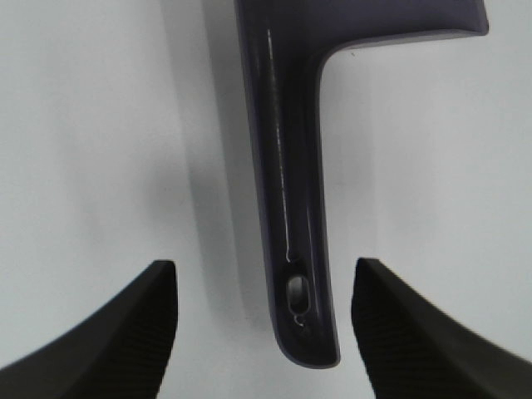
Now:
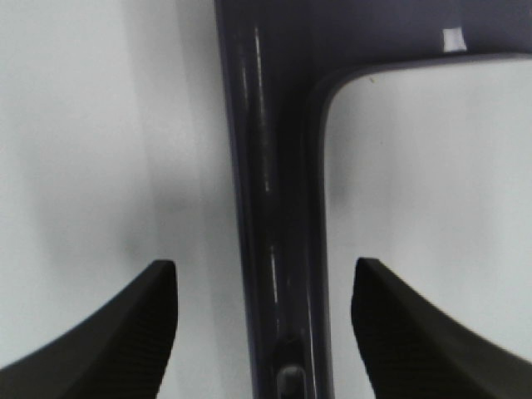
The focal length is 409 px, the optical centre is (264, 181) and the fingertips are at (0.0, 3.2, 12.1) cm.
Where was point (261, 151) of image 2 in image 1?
[272, 113]
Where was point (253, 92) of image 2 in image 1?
[264, 63]
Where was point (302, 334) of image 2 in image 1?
[305, 256]
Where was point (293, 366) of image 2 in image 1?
[298, 277]
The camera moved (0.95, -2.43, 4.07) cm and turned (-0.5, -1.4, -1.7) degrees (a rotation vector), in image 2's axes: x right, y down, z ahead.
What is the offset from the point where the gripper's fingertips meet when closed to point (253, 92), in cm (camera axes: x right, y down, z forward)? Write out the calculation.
Match in image 1: (264, 63)
Lens distortion: small
Corrected for the turn = (264, 63) rotated by (0.5, 1.4, 1.7) degrees = (278, 59)
Parallax in y = 59 - 92 = -33 px
Pixels from centre = 59 - 181 = -122 px
Depth = (focal length * move down - pixels from centre * move ahead) / parallax = (409 * (-2.43) - (-122) * 4.07) / (-33) = (-993.87 - (-496.54)) / (-33) = -497.33 / (-33) = 15.1 cm
Right of the camera = (x - centre x) * depth / focal length = (253 - 264) * 15.1 / 409 = -0.4 cm
Down from the camera = (y - centre y) * depth / focal length = (92 - 181) * 15.1 / 409 = -3.3 cm
Offset = (right, down, depth) - fingertips = (-0.4, -3.3, 15.1) - (0.0, 3.2, 12.1) = (-0.4, -6.5, 3.0) cm
Between the fingers? no
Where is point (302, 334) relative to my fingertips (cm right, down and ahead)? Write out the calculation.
Match in image 1: (305, 256)
Lens distortion: small
Corrected for the turn = (305, 256) rotated by (0.5, 1.4, 1.7) degrees = (313, 254)
Parallax in y = 254 - 334 = -80 px
Pixels from centre = 254 - 181 = 73 px
Depth = (focal length * move down - pixels from centre * move ahead) / parallax = (409 * (-2.43) - 73 * 4.07) / (-80) = (-993.87 - 297.11) / (-80) = -1290.98 / (-80) = 16.1 cm
Right of the camera = (x - centre x) * depth / focal length = (302 - 264) * 16.1 / 409 = 1.5 cm
Down from the camera = (y - centre y) * depth / focal length = (334 - 181) * 16.1 / 409 = 6.0 cm
Offset = (right, down, depth) - fingertips = (1.5, 6.0, 16.1) - (0.0, 3.2, 12.1) = (1.5, 2.8, 4.0) cm
Between the fingers? no
